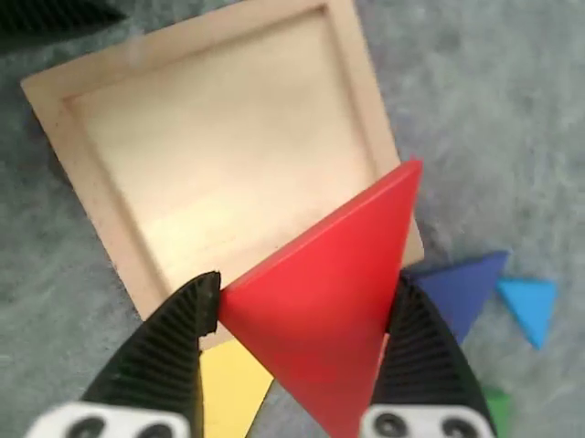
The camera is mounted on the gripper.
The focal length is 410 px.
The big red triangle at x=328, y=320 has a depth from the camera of 0.121 meters.
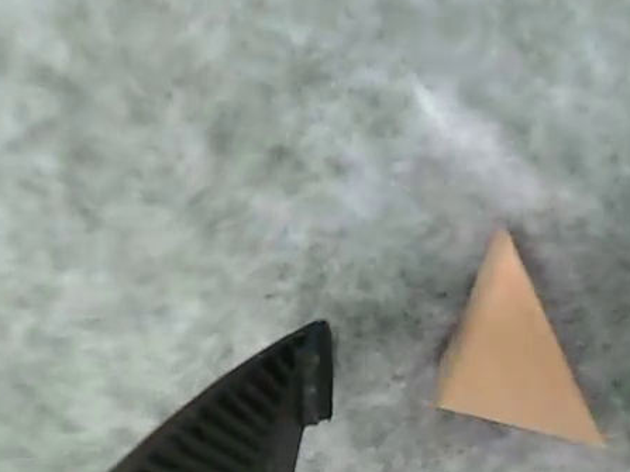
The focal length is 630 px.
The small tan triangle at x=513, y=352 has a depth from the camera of 0.111 meters.
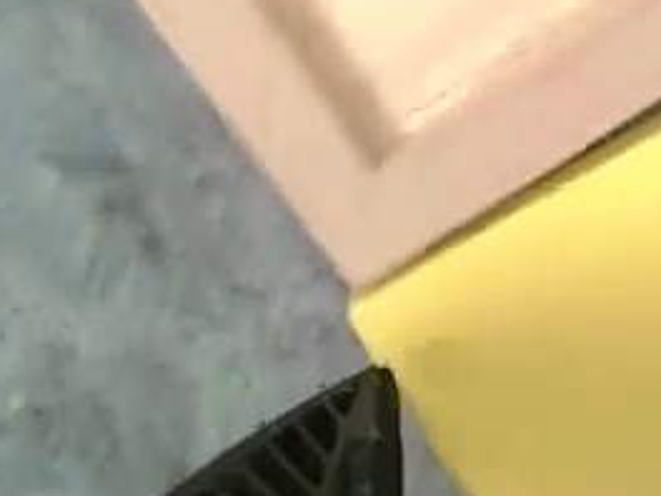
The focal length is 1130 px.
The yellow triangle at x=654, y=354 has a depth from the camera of 0.129 meters.
